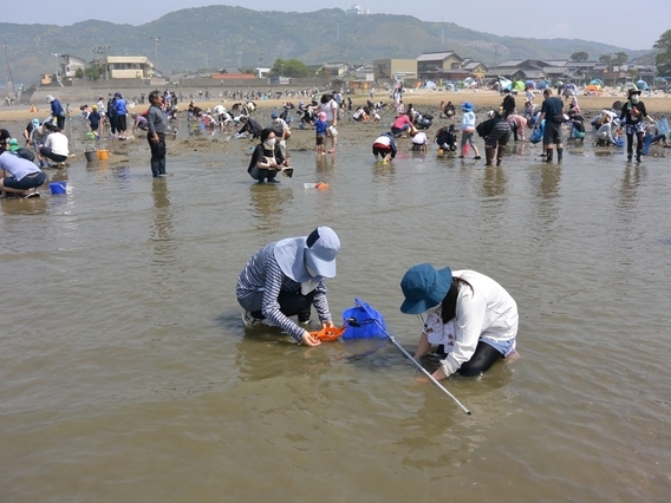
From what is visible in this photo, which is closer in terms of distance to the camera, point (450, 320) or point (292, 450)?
point (292, 450)

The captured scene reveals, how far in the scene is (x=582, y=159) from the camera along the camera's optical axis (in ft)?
54.3

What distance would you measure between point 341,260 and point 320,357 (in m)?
2.69

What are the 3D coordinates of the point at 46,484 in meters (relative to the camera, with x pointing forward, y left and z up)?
(3.62, 1.61, -1.30)

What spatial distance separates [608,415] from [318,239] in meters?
2.35

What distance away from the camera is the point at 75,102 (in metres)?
75.1

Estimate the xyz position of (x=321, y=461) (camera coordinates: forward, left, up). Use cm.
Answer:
(381, 8, -124)

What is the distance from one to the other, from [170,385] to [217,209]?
21.2ft

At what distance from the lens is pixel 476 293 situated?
4463mm

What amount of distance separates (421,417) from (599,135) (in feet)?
58.3

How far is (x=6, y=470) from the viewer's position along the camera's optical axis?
12.3ft

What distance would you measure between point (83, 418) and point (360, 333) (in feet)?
7.45

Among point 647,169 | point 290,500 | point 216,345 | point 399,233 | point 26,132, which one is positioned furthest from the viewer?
point 26,132

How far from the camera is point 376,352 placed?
5307 millimetres

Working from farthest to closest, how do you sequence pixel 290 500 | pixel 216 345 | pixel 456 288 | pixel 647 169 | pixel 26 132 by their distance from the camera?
pixel 26 132 → pixel 647 169 → pixel 216 345 → pixel 456 288 → pixel 290 500

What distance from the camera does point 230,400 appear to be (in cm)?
454

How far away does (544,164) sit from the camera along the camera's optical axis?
1564 centimetres

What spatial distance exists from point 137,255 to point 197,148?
13.5 metres

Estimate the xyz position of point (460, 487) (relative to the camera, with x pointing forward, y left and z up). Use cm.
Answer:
(354, -69, -130)

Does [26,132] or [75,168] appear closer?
[75,168]

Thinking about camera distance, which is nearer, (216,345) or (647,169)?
(216,345)

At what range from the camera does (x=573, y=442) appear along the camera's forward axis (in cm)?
394

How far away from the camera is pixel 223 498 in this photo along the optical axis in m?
3.49
